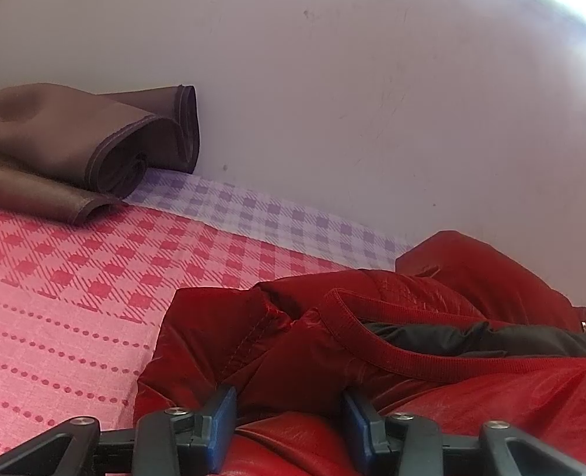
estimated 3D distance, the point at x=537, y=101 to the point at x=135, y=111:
15.6in
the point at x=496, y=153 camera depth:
16.6in
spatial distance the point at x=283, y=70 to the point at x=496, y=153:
9.2in
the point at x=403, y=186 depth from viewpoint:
17.5in
